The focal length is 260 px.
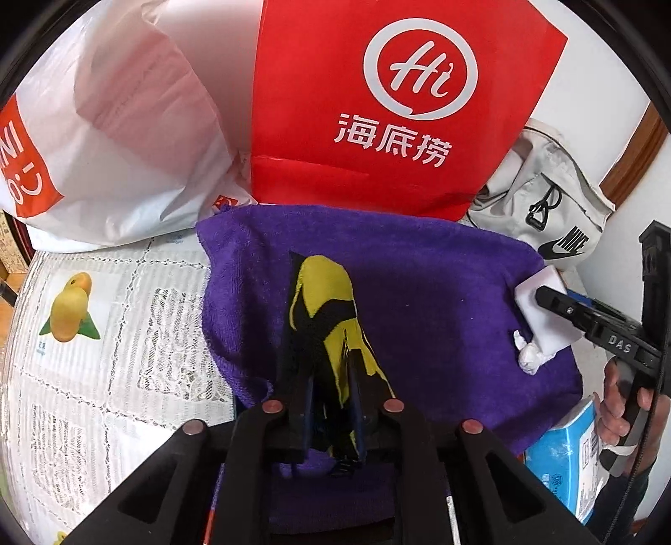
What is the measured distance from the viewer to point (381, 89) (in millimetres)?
136

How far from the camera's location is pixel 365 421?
69 mm

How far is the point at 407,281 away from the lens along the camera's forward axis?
8.54 inches

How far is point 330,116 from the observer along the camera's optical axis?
0.517 ft

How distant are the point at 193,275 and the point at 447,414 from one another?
22.1 centimetres

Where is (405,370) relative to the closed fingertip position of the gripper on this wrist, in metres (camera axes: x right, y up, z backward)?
(0.055, -0.023, -0.046)

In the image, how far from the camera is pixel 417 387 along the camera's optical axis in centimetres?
17.2

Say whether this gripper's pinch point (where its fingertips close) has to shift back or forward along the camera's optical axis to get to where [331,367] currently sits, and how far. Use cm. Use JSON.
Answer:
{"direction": "back", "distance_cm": 3.0}

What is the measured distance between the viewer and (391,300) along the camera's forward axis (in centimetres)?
20.4

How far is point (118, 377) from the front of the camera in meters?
0.126

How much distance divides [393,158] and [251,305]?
16.0 cm

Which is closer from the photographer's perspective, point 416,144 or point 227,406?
point 227,406

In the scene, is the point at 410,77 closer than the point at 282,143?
Yes

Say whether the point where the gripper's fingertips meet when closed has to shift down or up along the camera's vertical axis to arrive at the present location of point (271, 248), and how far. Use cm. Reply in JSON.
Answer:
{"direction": "up", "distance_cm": 6.5}

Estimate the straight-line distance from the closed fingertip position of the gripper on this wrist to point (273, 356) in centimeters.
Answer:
4.1

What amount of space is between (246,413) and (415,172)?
0.709 ft

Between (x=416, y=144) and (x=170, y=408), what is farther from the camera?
(x=416, y=144)

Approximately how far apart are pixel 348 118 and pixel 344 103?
0.014 metres

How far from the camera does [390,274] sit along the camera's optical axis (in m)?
0.215

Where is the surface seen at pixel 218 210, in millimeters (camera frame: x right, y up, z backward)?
(-98, 70, -202)

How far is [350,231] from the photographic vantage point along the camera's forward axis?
201 millimetres

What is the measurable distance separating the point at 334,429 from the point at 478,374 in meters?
0.156

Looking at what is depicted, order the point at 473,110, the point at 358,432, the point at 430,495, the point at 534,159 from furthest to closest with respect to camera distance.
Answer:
the point at 534,159
the point at 473,110
the point at 358,432
the point at 430,495

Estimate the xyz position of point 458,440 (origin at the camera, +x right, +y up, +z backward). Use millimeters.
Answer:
(37, -43, -59)

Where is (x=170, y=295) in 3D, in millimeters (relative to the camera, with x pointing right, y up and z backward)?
(-120, -3, -166)

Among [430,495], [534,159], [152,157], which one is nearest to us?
[430,495]

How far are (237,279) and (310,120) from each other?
0.127m
